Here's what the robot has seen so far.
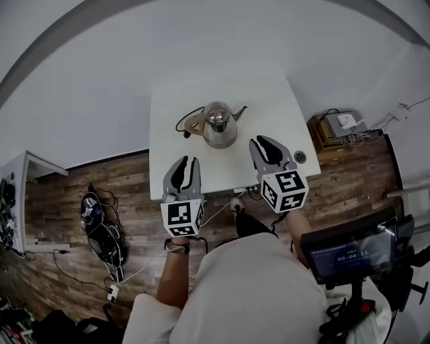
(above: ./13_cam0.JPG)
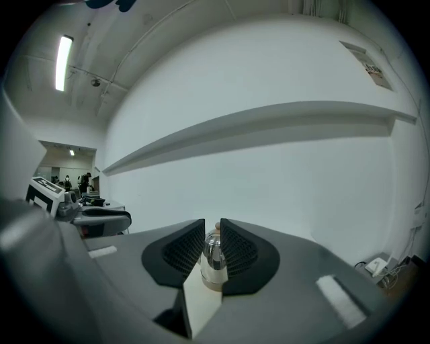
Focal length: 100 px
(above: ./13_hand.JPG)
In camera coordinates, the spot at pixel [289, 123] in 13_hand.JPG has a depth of forty-nine centimetres.
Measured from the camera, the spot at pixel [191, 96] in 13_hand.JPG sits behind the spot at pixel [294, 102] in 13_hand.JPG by twenty-three centimetres.
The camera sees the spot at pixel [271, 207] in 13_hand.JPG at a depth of fifty-one centimetres.
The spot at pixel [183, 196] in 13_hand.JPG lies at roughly seventy-seven centimetres from the camera.
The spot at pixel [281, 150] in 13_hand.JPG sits fifty-one centimetres from the camera.
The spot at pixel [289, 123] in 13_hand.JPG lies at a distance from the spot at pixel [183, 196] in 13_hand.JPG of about eighty-nine centimetres.
